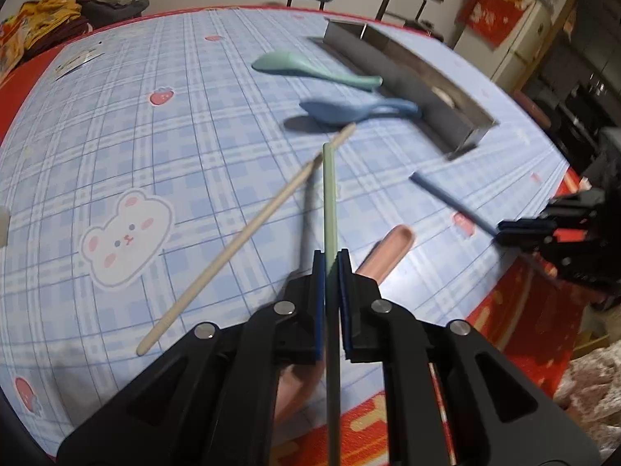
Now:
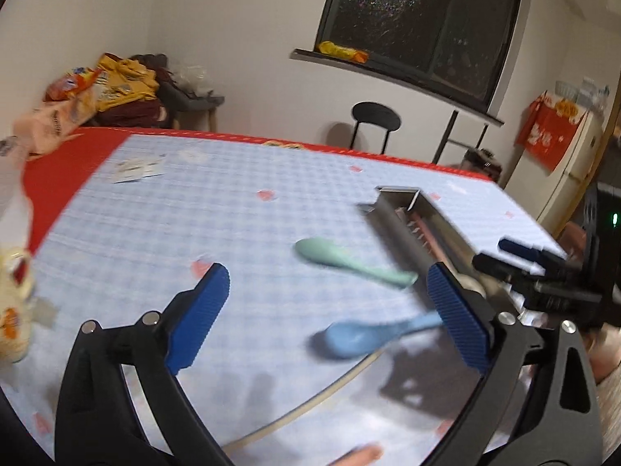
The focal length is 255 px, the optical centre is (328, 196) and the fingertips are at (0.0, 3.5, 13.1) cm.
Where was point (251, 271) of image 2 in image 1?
[213, 86]
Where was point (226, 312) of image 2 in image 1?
[191, 122]
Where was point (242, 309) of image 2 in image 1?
[208, 116]
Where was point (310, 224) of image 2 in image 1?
[264, 50]
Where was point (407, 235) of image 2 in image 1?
[364, 48]
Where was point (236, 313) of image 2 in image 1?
[202, 120]
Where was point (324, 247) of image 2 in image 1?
[285, 56]
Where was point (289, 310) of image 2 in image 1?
[261, 109]
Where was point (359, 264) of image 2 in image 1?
[323, 70]
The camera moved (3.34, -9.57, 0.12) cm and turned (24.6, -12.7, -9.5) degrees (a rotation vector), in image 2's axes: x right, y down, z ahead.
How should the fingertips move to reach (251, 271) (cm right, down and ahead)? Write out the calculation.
In image 1: (213, 86)
Lens distortion: too large to triangulate
Estimated depth ≈ 25.2 cm
Right of the camera ≈ -8.2 cm
Down from the camera ≈ 7.8 cm
From the fingertips = (right, down, depth) − fingertips = (-8.2, 7.8, 25.2) − (0.0, 3.5, 13.1) = (-8.2, 4.3, 12.1) cm
Between the fingers? no
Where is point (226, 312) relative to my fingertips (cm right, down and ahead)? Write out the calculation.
In image 1: (191, 122)
Lens distortion: too large to triangulate
Estimated depth ≈ 20.2 cm
Right of the camera ≈ -9.4 cm
Down from the camera ≈ 10.6 cm
From the fingertips = (right, down, depth) − fingertips = (-9.4, 10.6, 20.2) − (0.0, 3.5, 13.1) = (-9.4, 7.1, 7.1) cm
Between the fingers? no
